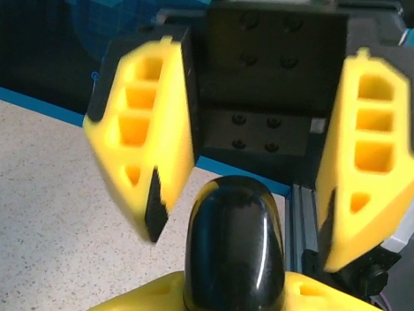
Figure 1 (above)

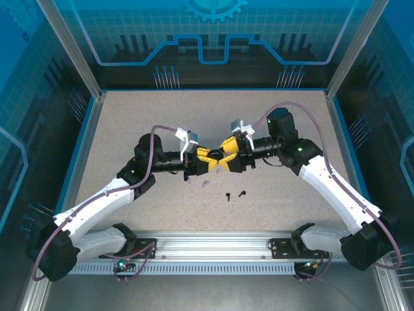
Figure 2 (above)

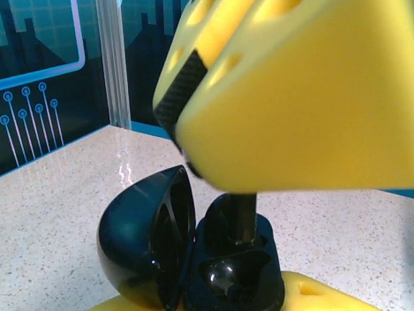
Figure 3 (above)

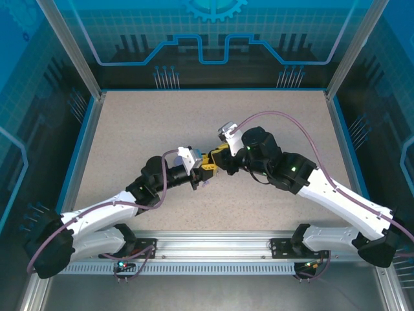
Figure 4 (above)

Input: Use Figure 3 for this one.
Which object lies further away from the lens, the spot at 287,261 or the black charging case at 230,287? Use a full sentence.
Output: Between the spot at 287,261 and the black charging case at 230,287, the more distant from the lens is the spot at 287,261.
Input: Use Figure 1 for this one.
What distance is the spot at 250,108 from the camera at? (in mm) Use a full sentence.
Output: The camera's distance to the spot at 250,108 comes out to 155 millimeters.
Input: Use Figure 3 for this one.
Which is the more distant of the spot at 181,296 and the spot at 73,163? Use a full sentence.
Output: Of the spot at 181,296 and the spot at 73,163, the more distant from the viewpoint is the spot at 73,163.
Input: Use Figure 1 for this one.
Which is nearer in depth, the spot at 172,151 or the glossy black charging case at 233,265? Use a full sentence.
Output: The nearer to the camera, of the spot at 172,151 and the glossy black charging case at 233,265, is the glossy black charging case at 233,265.
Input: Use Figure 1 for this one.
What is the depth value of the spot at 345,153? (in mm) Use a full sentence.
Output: The z-distance from the camera to the spot at 345,153 is 91 millimeters.
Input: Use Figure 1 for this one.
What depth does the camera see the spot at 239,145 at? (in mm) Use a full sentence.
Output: The photo places the spot at 239,145 at a depth of 167 millimeters.
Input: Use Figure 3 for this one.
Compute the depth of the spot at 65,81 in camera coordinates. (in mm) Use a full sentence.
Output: The spot at 65,81 has a depth from the camera of 745 millimeters.
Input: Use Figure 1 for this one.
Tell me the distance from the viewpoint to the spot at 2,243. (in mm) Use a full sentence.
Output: The range from the camera to the spot at 2,243 is 437 millimeters.
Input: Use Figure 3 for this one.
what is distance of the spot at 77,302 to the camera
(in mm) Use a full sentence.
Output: The depth of the spot at 77,302 is 390 millimeters.
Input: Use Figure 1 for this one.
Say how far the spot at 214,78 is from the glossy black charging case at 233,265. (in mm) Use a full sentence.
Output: Going straight from the spot at 214,78 to the glossy black charging case at 233,265 covers 104 millimeters.
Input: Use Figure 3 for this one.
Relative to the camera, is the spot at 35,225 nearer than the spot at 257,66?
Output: No.
